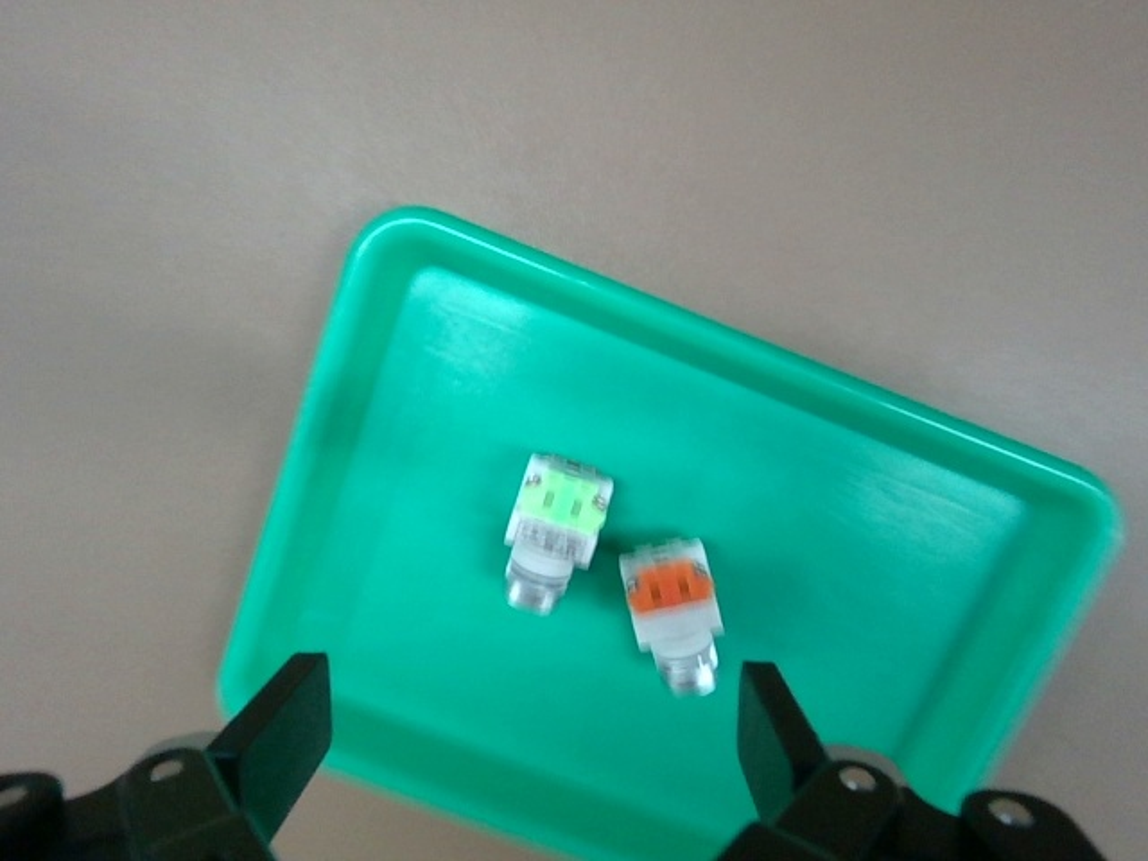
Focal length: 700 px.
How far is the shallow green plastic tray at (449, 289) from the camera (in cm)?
30.3
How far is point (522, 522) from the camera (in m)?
0.29
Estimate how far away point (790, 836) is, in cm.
8.6
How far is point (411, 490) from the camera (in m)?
0.32
